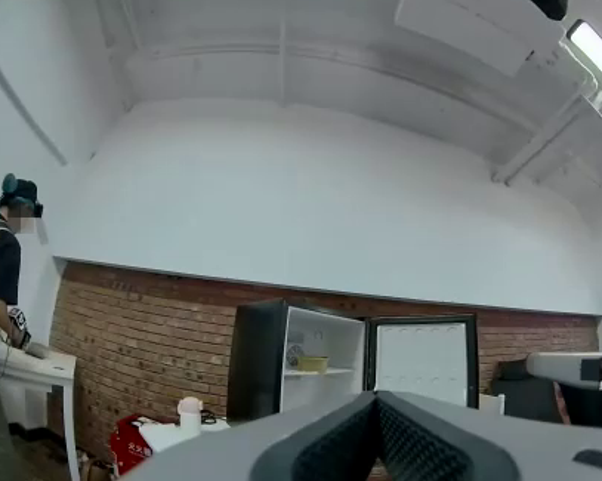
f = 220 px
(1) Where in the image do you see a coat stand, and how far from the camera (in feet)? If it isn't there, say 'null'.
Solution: null
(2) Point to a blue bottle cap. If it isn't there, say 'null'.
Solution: null
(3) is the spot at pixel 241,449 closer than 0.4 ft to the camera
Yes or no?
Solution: Yes
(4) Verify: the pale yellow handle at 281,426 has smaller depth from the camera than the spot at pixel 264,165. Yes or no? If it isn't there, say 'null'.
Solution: null
